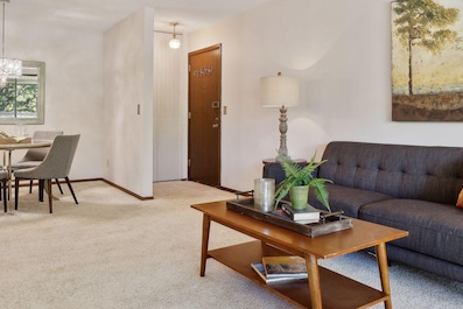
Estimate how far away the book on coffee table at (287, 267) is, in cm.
210.9
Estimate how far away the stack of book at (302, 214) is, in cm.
199.9
